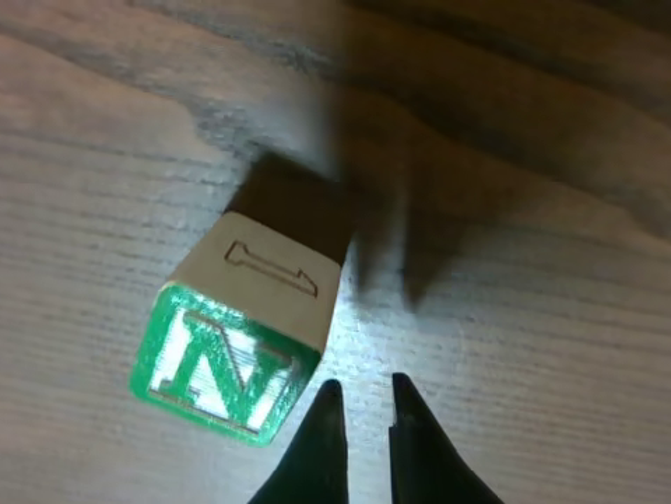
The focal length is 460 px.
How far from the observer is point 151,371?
3.32 inches

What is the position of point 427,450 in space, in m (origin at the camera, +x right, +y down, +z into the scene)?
(0.013, 0.028, 0.064)

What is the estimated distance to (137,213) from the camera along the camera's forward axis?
104 mm

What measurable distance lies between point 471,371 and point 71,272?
0.103m

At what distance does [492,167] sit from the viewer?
9.0 cm

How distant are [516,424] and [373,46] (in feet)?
0.332

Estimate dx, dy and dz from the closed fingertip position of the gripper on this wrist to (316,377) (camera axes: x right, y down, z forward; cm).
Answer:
(-0.9, -0.1, 2.6)

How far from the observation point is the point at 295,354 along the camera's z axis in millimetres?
79

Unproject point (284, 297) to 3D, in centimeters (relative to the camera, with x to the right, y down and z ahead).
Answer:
(-0.9, 0.8, 8.4)

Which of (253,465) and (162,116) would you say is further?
(253,465)

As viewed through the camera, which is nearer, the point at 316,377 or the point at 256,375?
the point at 256,375

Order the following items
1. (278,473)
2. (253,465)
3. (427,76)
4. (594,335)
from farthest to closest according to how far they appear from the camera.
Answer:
1. (253,465)
2. (594,335)
3. (427,76)
4. (278,473)

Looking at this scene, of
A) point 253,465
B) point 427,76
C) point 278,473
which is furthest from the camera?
point 253,465

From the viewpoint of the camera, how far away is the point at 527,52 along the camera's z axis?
80mm

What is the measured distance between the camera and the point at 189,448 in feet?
0.457

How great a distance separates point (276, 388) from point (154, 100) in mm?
61

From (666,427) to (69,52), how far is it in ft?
0.540

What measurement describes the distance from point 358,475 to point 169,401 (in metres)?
0.074

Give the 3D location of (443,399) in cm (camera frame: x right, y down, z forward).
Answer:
(2.9, 3.9, 11.9)

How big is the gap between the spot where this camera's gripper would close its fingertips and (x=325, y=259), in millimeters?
34

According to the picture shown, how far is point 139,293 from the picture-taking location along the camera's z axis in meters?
0.114

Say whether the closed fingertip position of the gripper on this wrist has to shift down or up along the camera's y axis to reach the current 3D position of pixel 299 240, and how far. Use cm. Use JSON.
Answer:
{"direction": "up", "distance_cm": 3.7}

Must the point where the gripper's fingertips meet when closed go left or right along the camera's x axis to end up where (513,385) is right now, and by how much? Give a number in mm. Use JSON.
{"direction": "right", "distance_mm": 42}

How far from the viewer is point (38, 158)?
101 millimetres

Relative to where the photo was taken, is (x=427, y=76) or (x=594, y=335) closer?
(x=427, y=76)

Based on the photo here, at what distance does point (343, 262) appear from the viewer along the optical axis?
0.340 feet

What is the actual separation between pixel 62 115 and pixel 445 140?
0.079m
